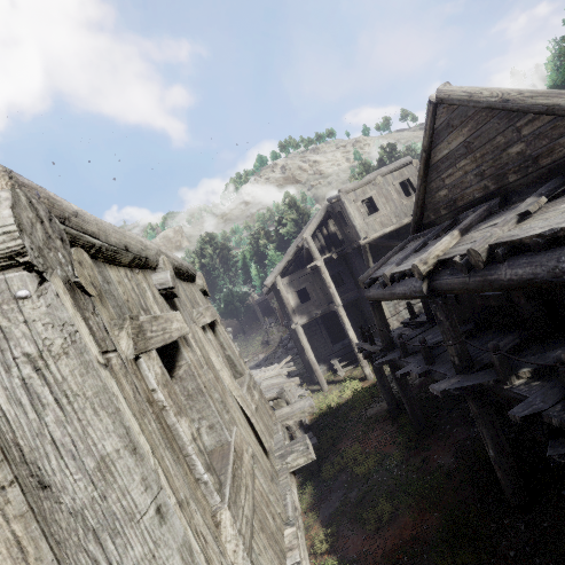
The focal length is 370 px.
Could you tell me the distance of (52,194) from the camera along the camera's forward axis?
189 cm

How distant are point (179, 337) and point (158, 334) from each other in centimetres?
39

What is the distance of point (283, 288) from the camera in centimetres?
2365

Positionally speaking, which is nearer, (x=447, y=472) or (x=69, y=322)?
(x=69, y=322)

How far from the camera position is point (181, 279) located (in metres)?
4.78

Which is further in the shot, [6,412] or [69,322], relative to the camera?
[69,322]

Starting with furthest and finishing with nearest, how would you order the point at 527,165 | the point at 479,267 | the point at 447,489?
the point at 447,489 → the point at 527,165 → the point at 479,267

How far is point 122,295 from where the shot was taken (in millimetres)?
2393

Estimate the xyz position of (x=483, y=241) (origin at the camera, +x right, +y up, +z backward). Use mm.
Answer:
(3538, 733, -6376)

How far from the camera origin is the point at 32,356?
4.45 feet

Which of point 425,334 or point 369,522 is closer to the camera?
point 369,522

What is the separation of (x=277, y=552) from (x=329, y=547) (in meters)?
10.4

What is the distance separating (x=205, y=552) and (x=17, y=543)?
749mm

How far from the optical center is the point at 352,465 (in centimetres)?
1403

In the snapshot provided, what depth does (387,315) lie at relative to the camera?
21096 mm

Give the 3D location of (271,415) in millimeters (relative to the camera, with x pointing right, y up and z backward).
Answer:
(-180, -2110, -5920)

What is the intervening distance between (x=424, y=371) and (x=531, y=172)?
520cm

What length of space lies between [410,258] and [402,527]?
23.6 feet

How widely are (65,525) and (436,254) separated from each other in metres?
8.14

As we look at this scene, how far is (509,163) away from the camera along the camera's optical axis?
25.4 ft

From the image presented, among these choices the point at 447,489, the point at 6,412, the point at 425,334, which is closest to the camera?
the point at 6,412

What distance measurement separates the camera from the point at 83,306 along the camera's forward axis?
175cm

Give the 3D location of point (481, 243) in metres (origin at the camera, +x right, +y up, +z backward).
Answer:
(3.51, 0.69, -6.35)
